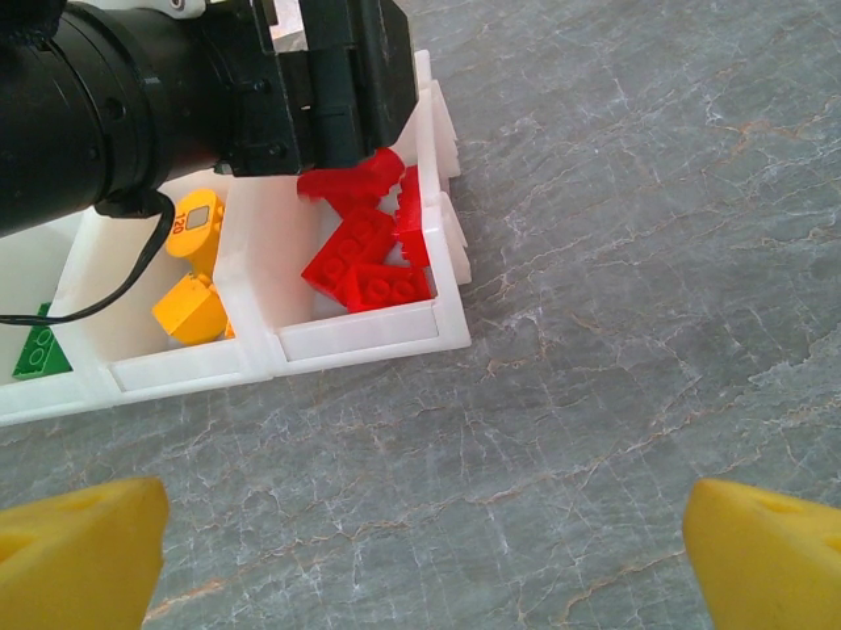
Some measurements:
What lateral offset do the fingertips have to make up to be aligned with the containers at <368, 334>? [inches]
Left by 1.2 inches
Tell me how far into the scene the containers at <368, 334> sits, measured from the camera. [inches]
11.0 inches
